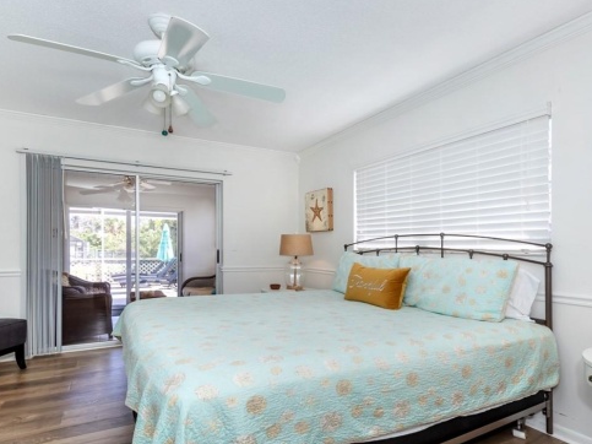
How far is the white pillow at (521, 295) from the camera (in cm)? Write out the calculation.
Edges: (531, 269), (516, 319)
Physical size ≈ 34.8 cm
Size in pixels = √((531 − 516)² + (319 − 269)²) = 52 px
Focal length ≈ 370 px
Distance = focal length × physical size ÷ size in pixels = 370 × 34.8 ÷ 52 = 247.6 cm
